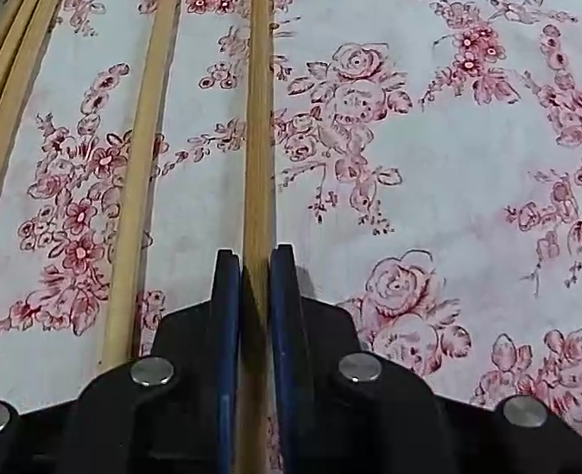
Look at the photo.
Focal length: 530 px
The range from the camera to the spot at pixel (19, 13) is 18cm.
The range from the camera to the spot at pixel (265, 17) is 18cm.
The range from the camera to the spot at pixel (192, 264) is 14cm.
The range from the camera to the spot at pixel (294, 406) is 8cm.
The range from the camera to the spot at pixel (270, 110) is 16cm.
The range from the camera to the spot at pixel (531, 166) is 15cm.
